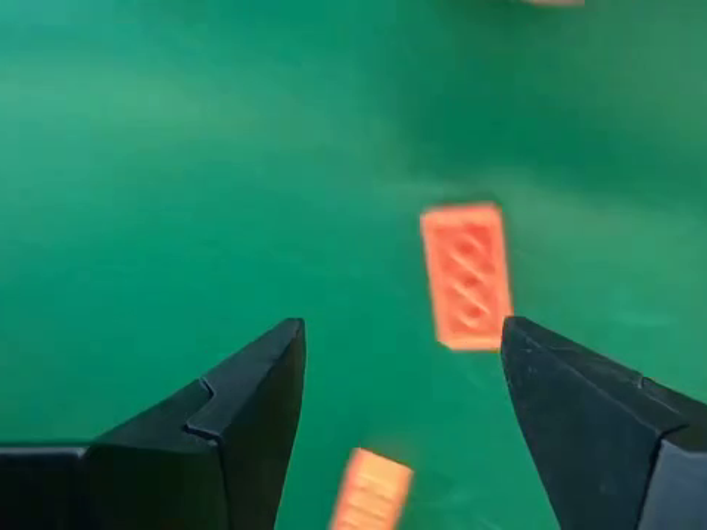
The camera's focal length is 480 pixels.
Along the camera's viewing axis, the surface at 92,454 is 37 mm out.
In camera coordinates, the surface at 479,435 has a depth of 271 mm.
The distance between the lens and the surface at 470,471 is 281 mm.
In this photo, of the surface at 236,502 and the red block @ 466,276, the one closer to the camera is the surface at 236,502.
The red block @ 466,276 and the surface at 572,40 sit about 113 mm from each other.
The real-world distance between the surface at 176,161 and the surface at 190,159 is approximately 10 mm.
From the surface at 92,454 to the surface at 470,471 it is 280 mm.
